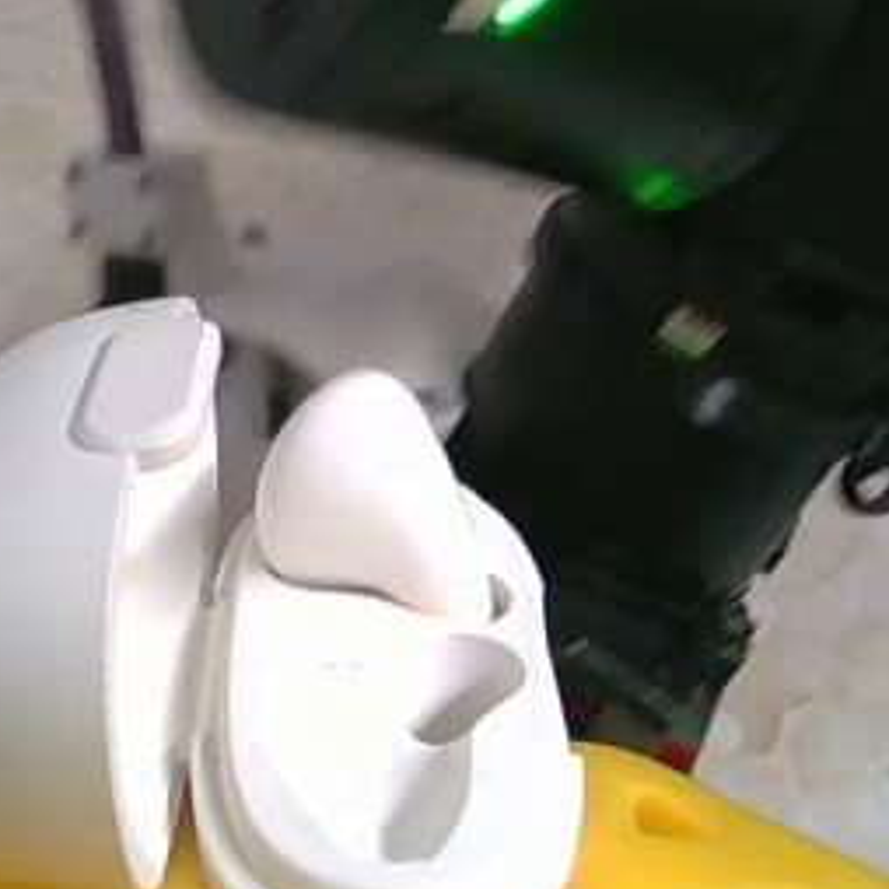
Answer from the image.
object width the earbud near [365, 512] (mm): 13
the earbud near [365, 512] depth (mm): 84
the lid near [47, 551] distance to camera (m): 0.065
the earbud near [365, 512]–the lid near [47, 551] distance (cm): 2.5
